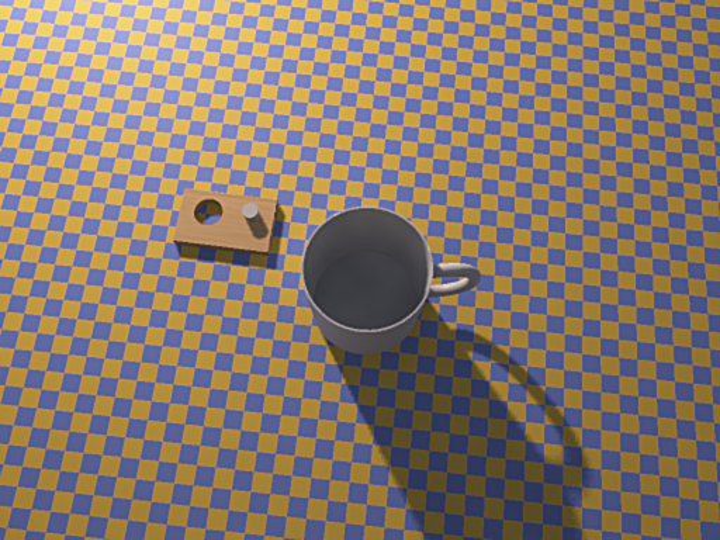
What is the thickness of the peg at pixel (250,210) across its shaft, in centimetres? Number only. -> 1.4
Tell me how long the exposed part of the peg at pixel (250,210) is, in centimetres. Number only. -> 1.1
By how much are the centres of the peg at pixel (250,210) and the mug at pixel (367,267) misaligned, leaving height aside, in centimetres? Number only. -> 12.4
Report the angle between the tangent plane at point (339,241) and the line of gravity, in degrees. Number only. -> 1
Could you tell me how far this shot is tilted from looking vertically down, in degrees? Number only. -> 18
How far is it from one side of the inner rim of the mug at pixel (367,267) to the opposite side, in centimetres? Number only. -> 9.1
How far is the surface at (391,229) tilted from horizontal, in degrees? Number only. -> 89
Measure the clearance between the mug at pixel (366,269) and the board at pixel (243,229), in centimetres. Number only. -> 4.7
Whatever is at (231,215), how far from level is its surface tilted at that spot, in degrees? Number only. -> 0
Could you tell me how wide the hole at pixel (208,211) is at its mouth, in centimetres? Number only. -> 2.5
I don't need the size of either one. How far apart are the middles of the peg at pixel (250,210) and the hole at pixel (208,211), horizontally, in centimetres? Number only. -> 3.8
